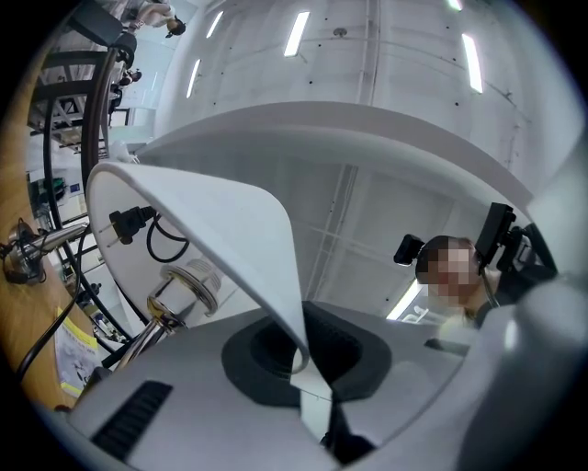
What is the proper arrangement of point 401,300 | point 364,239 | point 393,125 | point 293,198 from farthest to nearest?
1. point 293,198
2. point 364,239
3. point 401,300
4. point 393,125

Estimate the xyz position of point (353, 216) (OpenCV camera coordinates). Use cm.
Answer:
(93.5, -29.8, 215.6)

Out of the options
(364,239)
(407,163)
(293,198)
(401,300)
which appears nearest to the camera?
(407,163)

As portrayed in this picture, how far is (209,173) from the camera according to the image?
3318mm

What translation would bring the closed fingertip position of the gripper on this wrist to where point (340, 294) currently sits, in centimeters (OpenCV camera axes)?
(92.9, 120.5, 260.5)

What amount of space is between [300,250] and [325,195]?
1226 mm

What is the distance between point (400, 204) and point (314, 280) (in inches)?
82.73

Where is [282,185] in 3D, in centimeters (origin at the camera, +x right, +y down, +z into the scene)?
(-25.9, -97.4, 263.3)

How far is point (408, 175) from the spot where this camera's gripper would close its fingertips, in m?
2.157

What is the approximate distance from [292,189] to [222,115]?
165.6cm

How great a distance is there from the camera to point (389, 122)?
683mm

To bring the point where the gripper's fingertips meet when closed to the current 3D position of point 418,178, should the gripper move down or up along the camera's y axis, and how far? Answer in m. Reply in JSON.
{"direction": "up", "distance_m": 0.791}

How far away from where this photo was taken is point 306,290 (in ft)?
9.926

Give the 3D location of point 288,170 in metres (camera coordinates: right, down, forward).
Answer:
(-0.127, -1.211, 2.477)

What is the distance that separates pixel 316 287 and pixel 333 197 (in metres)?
1.878

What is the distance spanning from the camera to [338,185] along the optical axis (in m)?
2.084

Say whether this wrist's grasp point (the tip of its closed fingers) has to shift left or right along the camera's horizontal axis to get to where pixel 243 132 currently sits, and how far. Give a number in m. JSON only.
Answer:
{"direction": "left", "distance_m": 0.566}

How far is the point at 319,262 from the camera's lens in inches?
104.02

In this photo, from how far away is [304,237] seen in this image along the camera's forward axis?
273.6 centimetres

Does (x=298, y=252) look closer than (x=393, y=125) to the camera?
No

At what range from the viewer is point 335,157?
5.974ft

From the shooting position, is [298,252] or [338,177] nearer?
[338,177]

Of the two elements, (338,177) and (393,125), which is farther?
(338,177)

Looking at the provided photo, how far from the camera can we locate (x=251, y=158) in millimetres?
2729

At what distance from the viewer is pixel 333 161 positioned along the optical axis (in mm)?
2035

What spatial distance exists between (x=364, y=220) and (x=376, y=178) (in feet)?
2.255

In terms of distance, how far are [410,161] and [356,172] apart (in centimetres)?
95.7
